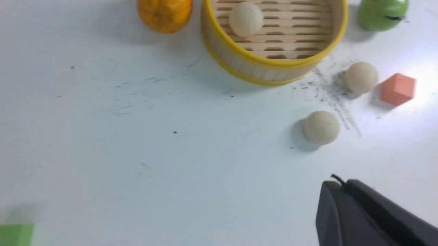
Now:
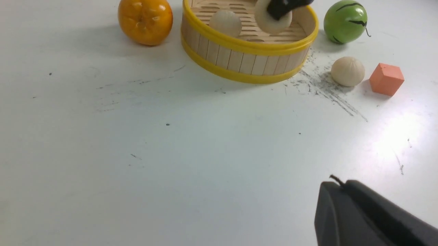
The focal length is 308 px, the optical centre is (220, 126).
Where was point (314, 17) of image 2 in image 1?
[342, 15]
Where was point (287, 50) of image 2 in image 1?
[300, 65]
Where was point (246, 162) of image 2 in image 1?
[239, 175]
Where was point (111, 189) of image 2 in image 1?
[129, 194]
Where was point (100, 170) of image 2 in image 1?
[120, 176]
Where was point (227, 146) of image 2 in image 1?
[225, 158]
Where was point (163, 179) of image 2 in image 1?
[169, 187]
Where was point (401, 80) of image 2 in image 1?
[410, 97]
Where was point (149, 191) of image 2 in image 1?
[157, 198]
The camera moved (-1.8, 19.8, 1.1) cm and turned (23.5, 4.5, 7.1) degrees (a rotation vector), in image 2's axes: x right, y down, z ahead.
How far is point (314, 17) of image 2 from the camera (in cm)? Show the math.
Match in image 1: (342, 15)
Lens distortion: small
Corrected for the turn = (342, 15) rotated by (-23.5, -4.5, -7.1) degrees = (302, 135)
Shift in y = 135 - 17 = 118 px
Pixels from centre = 135 - 126 = 9 px
Depth = (focal length × move down - pixels from centre × move ahead) / shift = (308 × 19.8 - 9 × 1.1) / 118 = (6098.4 - 9.9) / 118 = 6088.5 / 118 = 51.6 cm
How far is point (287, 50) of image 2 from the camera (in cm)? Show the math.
Match in image 1: (300, 65)
Lens distortion: small
Corrected for the turn = (300, 65) rotated by (-23.5, -4.5, -7.1) degrees = (274, 185)
Shift in y = 185 - 50 = 135 px
Pixels from centre = 185 - 126 = 59 px
Depth = (focal length × move down - pixels from centre × move ahead) / shift = (308 × 19.8 - 59 × 1.1) / 135 = (6098.4 - 64.9) / 135 = 6033.5 / 135 = 44.7 cm
